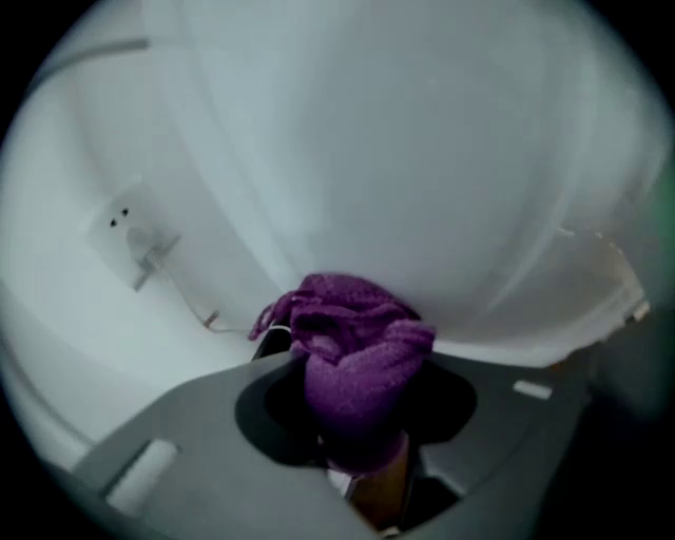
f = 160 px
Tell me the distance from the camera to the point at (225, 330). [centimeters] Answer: roughly 19 cm
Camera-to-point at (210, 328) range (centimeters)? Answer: roughly 17 cm
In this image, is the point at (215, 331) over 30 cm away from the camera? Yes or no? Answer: no
